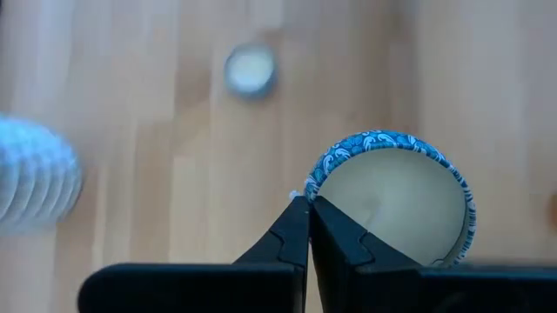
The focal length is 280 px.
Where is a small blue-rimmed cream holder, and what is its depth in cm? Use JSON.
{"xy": [250, 64], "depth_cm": 34.0}
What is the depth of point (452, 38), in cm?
22.0
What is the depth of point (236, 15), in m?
0.379
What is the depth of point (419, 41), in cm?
37.4
